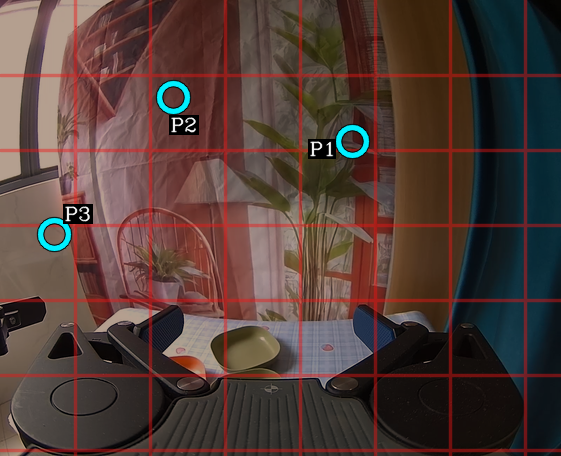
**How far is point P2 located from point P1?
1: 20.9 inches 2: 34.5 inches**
1

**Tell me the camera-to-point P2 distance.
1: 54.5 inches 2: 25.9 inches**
2

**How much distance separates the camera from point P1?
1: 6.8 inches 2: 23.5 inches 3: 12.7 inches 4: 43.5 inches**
2

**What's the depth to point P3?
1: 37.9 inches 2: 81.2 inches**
1

